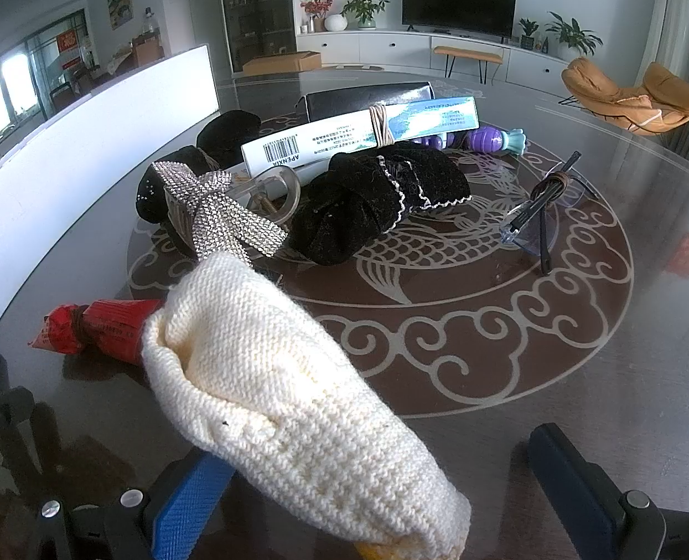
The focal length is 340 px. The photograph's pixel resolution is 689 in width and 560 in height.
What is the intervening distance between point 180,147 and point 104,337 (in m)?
0.262

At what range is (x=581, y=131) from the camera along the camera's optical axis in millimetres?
296

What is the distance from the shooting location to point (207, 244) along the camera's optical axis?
0.412 feet

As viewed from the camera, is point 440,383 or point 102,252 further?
point 102,252

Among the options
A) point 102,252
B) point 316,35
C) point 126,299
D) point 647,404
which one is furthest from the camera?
point 316,35

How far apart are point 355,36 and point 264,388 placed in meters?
2.886

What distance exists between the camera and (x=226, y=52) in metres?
2.649

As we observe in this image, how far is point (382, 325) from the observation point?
5.20 inches

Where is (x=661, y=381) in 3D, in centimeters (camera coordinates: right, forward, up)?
(13.8, 9.6, -3.9)

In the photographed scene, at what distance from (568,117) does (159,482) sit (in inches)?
19.60

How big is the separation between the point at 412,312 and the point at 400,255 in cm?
3.5

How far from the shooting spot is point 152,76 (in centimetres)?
27.3

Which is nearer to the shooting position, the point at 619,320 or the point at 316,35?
the point at 619,320

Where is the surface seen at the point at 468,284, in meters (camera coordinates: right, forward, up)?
(0.054, 0.143, -0.001)

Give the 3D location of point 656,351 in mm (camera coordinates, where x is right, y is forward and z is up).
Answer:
(144, 107, -28)

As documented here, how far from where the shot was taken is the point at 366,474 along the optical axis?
0.058 m

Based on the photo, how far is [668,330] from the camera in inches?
4.45

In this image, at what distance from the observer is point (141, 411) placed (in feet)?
0.374

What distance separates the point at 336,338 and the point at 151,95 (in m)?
0.342

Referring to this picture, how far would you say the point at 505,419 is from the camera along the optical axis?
3.91 inches

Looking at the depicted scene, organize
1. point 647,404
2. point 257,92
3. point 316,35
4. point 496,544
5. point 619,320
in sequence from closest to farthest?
point 496,544 → point 647,404 → point 619,320 → point 257,92 → point 316,35

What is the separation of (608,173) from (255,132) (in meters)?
0.294
